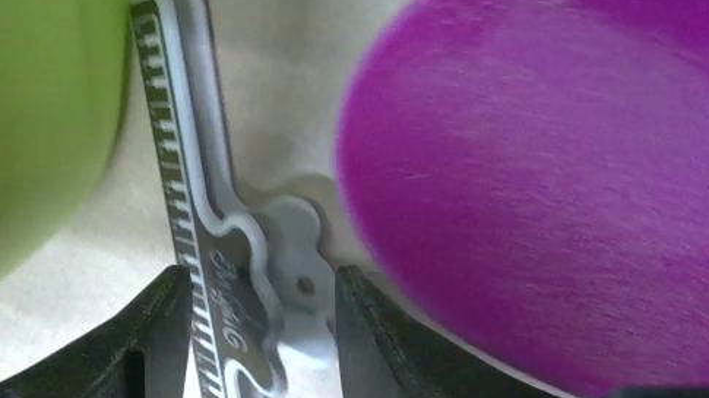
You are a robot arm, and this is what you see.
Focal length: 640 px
Q: Is the separation between the purple scoop located at (664, 258) and the tool tip below 10 cm? (yes/no)
A: Yes
